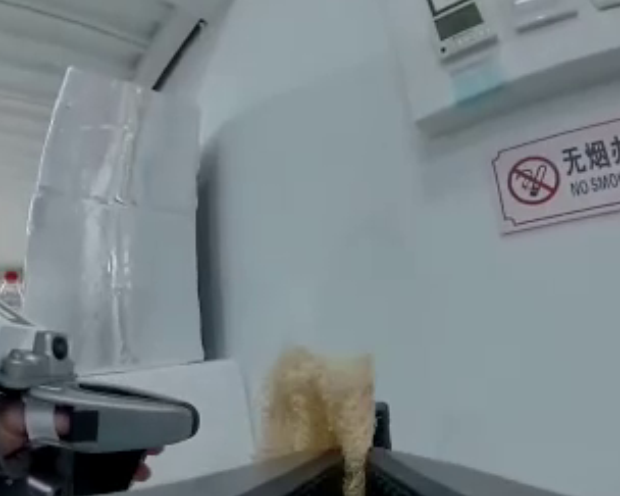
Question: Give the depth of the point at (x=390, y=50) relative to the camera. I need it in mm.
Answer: 516 mm

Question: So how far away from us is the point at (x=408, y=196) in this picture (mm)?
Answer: 447 mm

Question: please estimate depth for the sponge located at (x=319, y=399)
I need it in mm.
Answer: 107 mm

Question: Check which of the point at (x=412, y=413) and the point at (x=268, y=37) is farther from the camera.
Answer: the point at (x=268, y=37)

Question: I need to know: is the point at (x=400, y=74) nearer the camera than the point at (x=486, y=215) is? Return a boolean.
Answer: false

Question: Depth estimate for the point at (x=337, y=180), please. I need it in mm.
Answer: 552 mm

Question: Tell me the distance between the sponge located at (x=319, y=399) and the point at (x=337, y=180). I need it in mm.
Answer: 482 mm

